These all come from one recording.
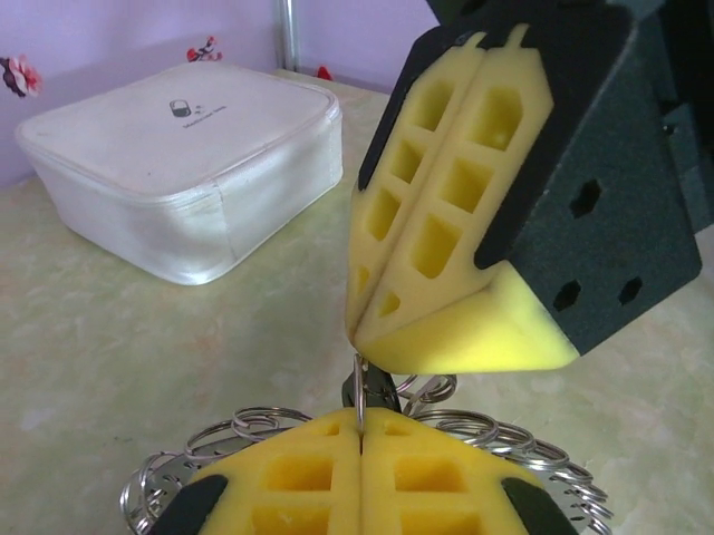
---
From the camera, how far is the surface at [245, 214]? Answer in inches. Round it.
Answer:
about 15 in
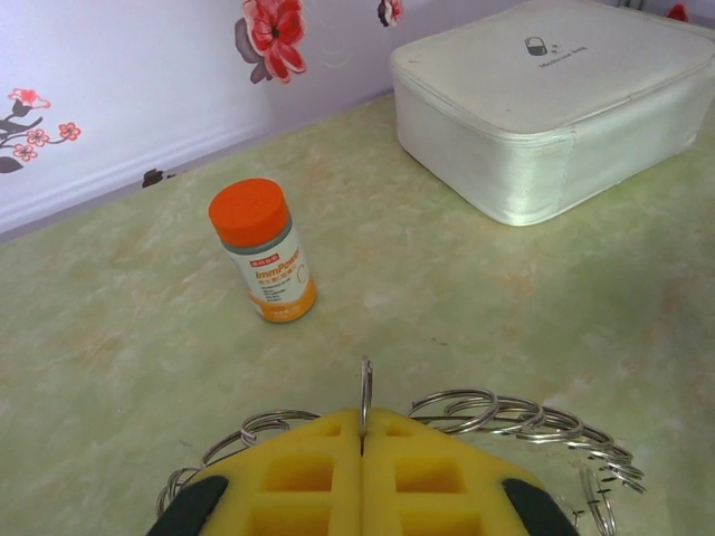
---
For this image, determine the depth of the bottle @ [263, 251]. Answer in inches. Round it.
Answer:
about 12 in
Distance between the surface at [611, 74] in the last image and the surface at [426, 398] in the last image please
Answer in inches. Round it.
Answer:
about 13 in
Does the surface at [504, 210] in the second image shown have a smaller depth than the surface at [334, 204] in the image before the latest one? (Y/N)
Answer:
Y
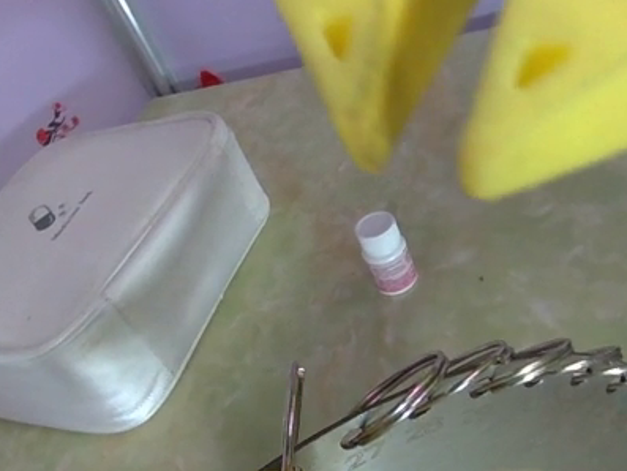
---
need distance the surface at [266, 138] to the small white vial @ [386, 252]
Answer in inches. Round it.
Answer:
about 12 in
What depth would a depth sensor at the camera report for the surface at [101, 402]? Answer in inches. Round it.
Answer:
about 15 in
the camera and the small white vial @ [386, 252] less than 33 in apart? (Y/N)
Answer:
Y
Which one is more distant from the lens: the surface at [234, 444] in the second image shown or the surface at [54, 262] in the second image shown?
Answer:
the surface at [54, 262] in the second image shown
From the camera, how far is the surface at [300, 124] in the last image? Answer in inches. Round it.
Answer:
about 25 in
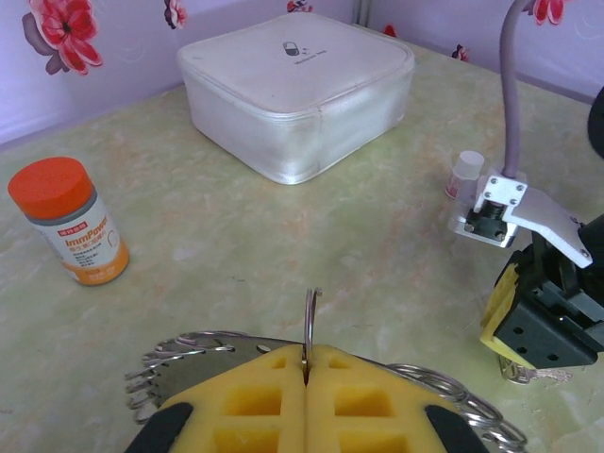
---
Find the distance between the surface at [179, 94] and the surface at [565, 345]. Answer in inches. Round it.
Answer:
about 23 in
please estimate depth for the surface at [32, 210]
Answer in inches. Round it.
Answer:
about 10 in
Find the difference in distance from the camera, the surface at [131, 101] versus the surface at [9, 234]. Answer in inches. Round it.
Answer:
about 8 in
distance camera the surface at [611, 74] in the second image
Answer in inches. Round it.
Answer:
about 15 in
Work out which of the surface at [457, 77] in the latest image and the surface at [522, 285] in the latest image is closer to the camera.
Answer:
the surface at [522, 285] in the latest image
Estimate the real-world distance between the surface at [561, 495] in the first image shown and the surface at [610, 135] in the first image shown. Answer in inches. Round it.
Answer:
about 4 in
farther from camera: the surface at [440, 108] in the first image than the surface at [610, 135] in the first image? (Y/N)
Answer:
Y
